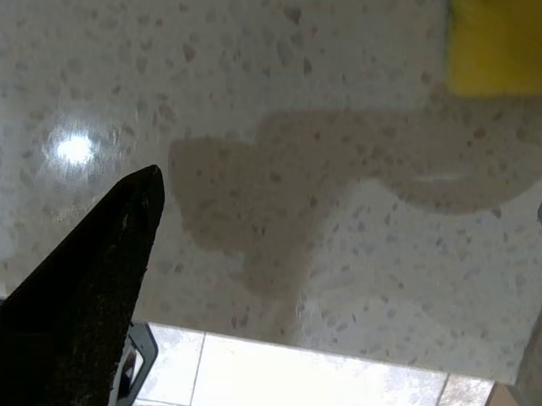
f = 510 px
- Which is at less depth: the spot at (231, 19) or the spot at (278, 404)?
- the spot at (231, 19)
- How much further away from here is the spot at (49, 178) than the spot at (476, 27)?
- 2.8 cm
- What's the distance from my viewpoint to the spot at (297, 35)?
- 14.6 cm
